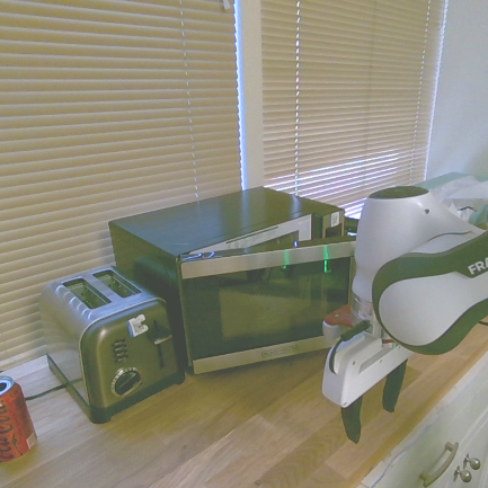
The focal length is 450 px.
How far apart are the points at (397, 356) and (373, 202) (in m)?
0.226
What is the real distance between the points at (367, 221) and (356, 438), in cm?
30.6
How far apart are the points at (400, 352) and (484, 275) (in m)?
0.268
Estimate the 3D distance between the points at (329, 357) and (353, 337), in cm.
3.8
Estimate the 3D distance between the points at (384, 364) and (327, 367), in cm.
9.1
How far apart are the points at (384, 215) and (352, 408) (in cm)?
26.1
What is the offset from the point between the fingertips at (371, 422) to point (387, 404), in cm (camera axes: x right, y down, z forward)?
2.8, -2.0, 2.3
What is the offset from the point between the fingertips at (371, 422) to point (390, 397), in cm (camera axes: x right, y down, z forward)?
3.1, -3.2, 1.4
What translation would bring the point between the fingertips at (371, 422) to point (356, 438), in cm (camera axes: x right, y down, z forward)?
-2.7, 0.9, -4.2
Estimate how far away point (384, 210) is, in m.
0.493
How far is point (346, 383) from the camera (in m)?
0.531
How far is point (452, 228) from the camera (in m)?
0.476
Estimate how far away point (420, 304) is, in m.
0.394
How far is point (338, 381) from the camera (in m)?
0.531
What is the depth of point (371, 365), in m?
0.562
